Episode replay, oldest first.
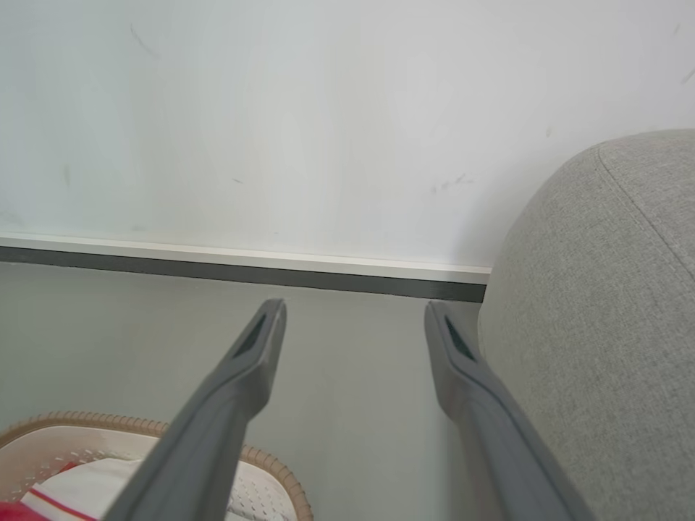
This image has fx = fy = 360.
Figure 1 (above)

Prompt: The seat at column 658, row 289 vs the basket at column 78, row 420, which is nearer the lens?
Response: the seat

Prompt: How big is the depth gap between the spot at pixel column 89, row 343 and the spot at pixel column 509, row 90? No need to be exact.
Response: 6in

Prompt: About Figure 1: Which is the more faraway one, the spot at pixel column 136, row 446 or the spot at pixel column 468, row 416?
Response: the spot at pixel column 136, row 446

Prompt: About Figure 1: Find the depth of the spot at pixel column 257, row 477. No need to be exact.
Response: 11in

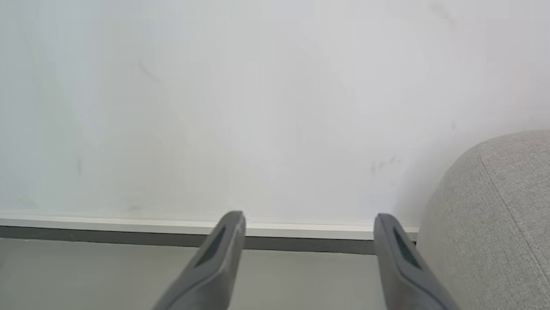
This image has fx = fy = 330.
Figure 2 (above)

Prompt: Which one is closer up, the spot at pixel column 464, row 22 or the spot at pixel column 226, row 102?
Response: the spot at pixel column 464, row 22

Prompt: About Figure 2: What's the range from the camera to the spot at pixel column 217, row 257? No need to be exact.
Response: 3in

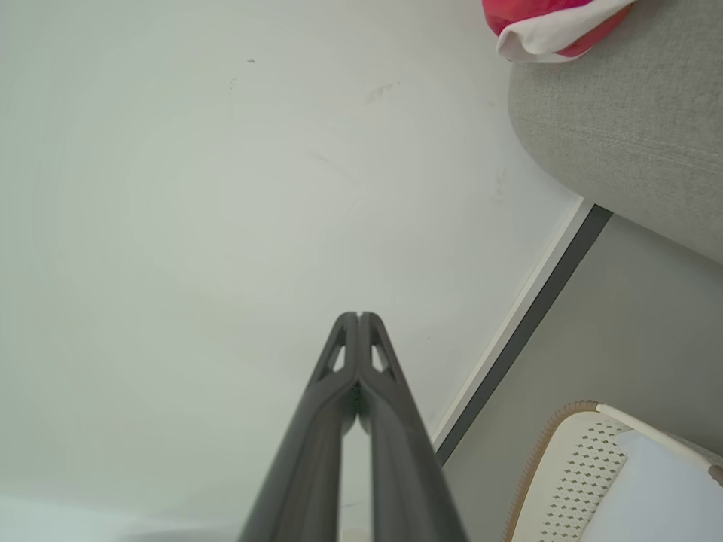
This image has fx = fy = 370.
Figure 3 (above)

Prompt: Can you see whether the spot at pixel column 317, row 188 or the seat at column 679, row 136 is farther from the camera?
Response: the spot at pixel column 317, row 188

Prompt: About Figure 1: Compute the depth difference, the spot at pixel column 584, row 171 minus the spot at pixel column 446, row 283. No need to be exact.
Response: -12in

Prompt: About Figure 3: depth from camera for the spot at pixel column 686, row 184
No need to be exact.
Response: 8in

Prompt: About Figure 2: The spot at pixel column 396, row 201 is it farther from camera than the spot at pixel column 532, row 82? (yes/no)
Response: yes

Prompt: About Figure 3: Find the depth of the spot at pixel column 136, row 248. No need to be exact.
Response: 22in

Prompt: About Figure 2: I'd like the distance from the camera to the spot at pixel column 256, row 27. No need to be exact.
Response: 19in

